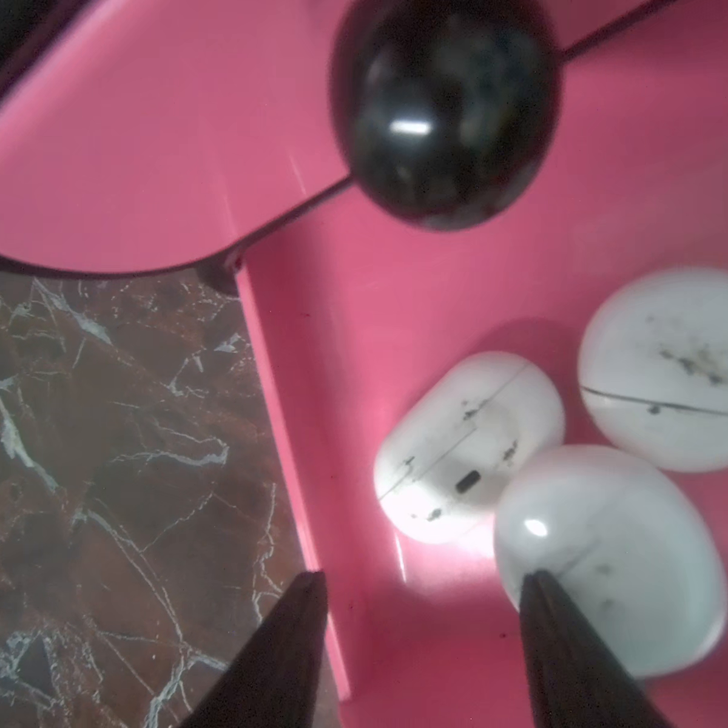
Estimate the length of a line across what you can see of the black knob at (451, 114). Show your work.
True span ≈ 2.8 cm
Edges: (332, 114), (557, 114)
Span in pixels = 557 - 332 = 225 px
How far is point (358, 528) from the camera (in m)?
0.152
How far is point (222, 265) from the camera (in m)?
0.121
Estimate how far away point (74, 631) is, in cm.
25.6
